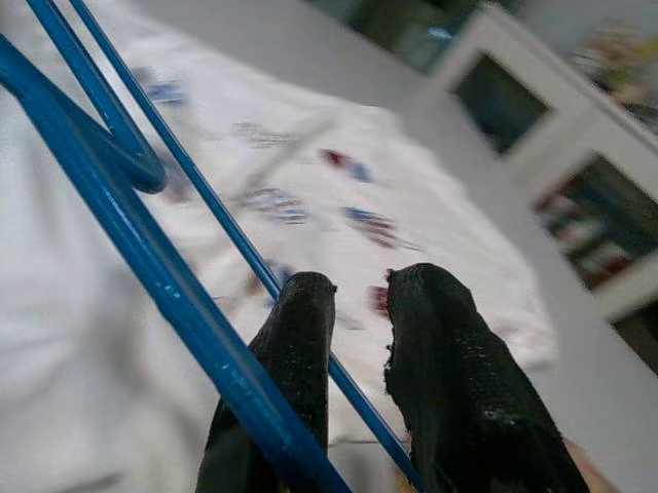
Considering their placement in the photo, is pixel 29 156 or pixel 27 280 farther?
pixel 29 156

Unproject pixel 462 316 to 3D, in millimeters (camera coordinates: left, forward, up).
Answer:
(-24, 73, -13)

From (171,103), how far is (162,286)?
0.972 feet

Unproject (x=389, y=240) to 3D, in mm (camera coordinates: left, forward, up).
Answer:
(-54, 367, 2)

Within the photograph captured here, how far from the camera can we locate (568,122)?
37.00 inches

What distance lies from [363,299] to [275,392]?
242 mm

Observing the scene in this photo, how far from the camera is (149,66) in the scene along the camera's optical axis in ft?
1.063

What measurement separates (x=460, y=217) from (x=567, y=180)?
25.44 inches

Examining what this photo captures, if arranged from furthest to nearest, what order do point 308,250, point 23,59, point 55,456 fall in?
point 308,250
point 55,456
point 23,59

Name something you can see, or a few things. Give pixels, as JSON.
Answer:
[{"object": "blue wire hanger", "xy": [155, 258]}]

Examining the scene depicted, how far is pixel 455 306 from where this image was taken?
7.7 centimetres

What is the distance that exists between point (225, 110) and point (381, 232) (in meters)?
0.172

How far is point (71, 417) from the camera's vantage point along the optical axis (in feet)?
0.438

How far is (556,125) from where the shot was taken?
3.138ft

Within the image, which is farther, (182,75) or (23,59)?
(182,75)

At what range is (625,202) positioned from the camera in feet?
3.012

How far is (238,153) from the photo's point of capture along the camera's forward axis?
320mm

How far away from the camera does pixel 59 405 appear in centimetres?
13.4
